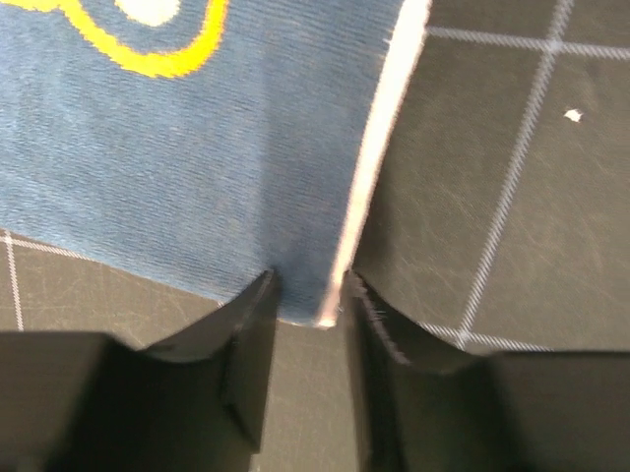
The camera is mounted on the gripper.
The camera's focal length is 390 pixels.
The z-distance from the camera to pixel <474, 239> is 5.7in.
The z-distance from the camera to pixel <579, 183> is 5.2in.
Pixel <444, 47> lies at roughly 5.0in from the camera.
Taking depth into account, pixel <79, 317> and pixel <528, 134> are 8.4in apart.
The estimated distance from pixel <19, 174> to pixel <579, 183> is 8.4in.
Pixel <272, 442> appears at a camera distance of 7.6in.
